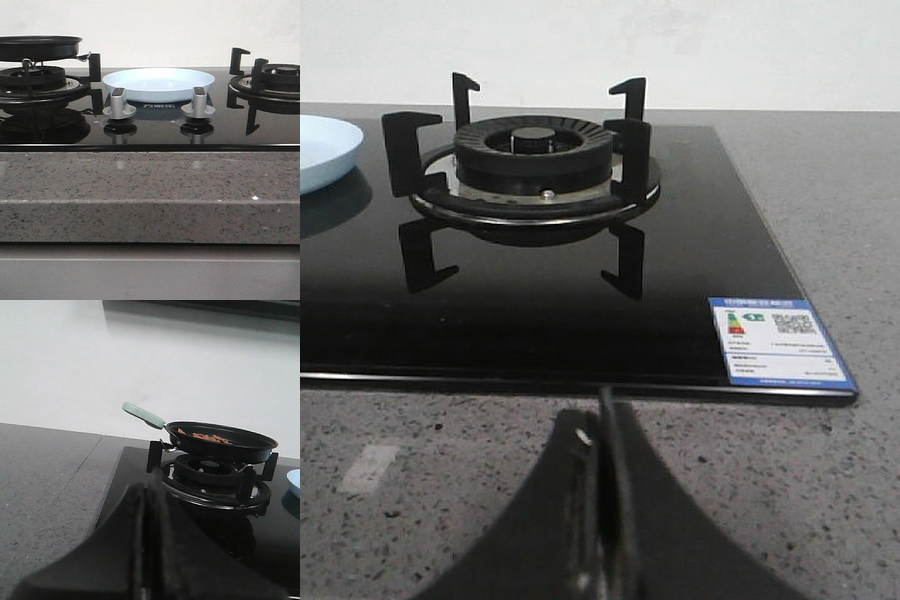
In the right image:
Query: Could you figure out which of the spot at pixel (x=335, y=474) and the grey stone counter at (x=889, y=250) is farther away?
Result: The grey stone counter at (x=889, y=250).
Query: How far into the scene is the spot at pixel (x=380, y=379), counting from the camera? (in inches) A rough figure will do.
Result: The spot at pixel (x=380, y=379) sits about 9 inches away.
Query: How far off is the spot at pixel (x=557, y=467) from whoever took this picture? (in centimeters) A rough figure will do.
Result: Roughly 9 centimeters.
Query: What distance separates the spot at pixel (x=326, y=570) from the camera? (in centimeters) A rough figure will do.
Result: That's 17 centimeters.
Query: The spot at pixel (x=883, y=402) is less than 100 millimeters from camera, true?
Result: No
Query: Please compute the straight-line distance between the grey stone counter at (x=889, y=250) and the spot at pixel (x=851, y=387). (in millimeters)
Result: Estimated: 161 millimeters.
